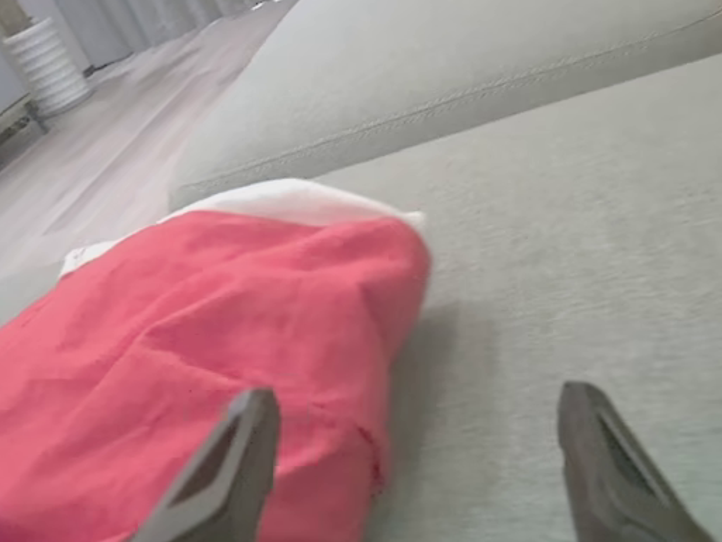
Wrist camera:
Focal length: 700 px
Tell me the distance from the viewpoint to pixel [438, 158]. Give it in cm.
36.5 centimetres
does pixel [505, 396] exceed 10 centimetres in distance from the camera
Answer yes or no.
Yes
please estimate depth for pixel [210, 256]
Give it in cm.
21.8 centimetres
